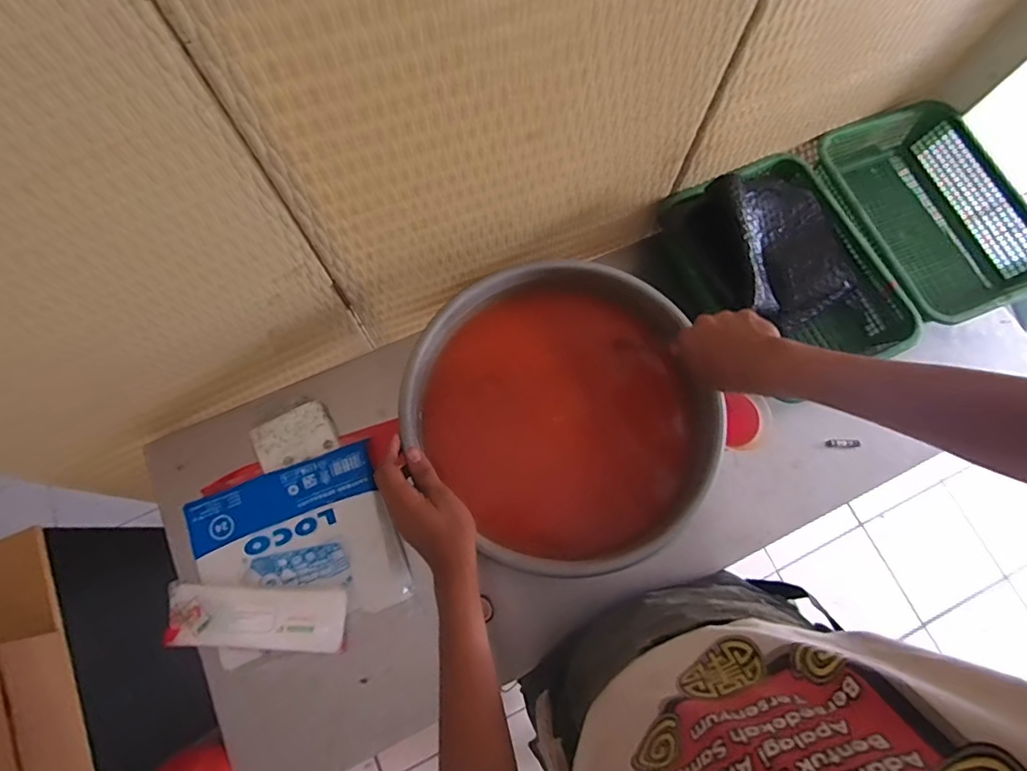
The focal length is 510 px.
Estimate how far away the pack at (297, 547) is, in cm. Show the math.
Opposite edges: (189, 543), (403, 544)
Physical size ≈ 28.2 cm
Size in the image = √((403 − 189)² + (544 − 543)²) = 214 px
Distance from the camera = focal length × physical size / size in the image = 510 × 28.2 / 214 = 67.2 cm
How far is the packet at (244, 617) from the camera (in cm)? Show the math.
Opposite edges: (169, 614), (345, 622)
Physical size ≈ 22.2 cm
Size in the image = √((345 − 169)² + (622 − 614)²) = 176 px
Distance from the camera = focal length × physical size / size in the image = 510 × 22.2 / 176 = 64.3 cm
